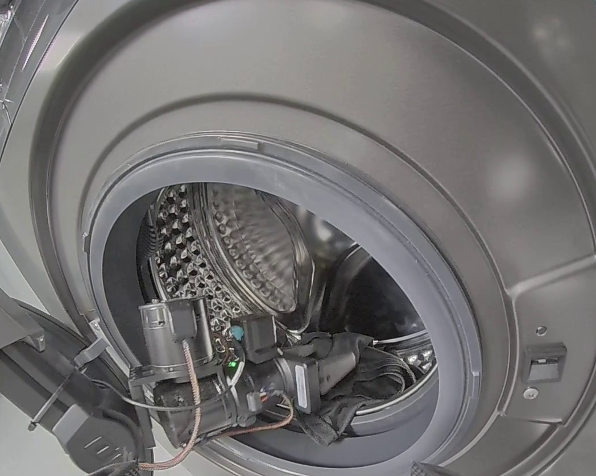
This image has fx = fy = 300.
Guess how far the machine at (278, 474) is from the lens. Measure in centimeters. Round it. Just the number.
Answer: 26
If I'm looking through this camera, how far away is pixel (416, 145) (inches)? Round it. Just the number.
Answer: 4
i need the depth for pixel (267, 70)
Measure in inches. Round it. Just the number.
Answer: 5
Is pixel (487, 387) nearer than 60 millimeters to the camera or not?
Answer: No.
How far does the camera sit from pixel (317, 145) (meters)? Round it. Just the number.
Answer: 0.12
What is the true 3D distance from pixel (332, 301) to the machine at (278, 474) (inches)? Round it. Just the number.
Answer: 11
